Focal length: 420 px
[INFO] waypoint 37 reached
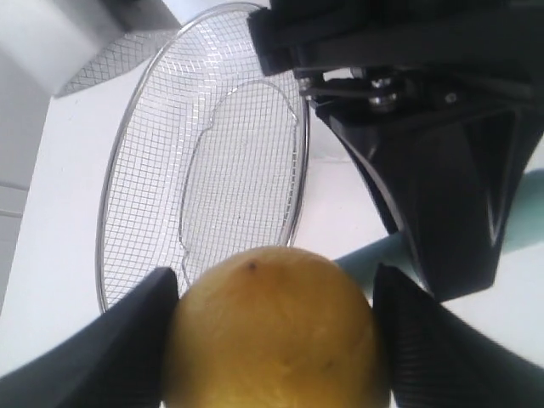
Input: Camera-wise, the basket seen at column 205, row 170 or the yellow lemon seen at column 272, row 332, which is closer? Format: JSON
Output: {"value": "yellow lemon"}
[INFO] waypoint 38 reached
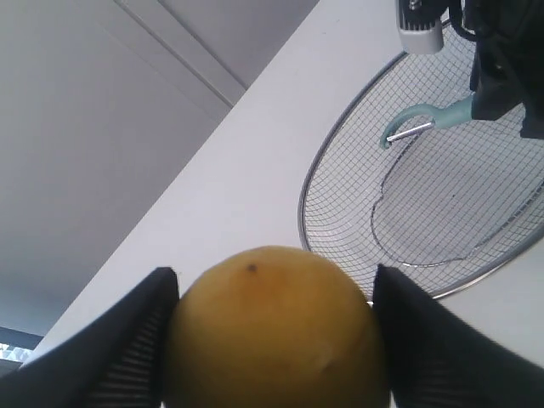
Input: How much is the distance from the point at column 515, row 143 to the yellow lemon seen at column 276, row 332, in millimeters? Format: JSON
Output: {"value_mm": 362}
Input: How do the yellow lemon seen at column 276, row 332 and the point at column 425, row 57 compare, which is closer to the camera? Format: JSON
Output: {"value": "yellow lemon seen at column 276, row 332"}
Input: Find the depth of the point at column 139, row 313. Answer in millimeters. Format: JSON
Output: {"value_mm": 89}
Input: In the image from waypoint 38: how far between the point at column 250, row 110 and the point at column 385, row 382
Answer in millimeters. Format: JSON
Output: {"value_mm": 563}
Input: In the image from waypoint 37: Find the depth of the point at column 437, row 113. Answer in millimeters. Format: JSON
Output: {"value_mm": 104}
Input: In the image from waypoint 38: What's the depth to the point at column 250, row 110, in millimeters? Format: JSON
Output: {"value_mm": 634}
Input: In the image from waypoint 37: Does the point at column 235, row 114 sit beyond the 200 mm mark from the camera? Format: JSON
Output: {"value": true}
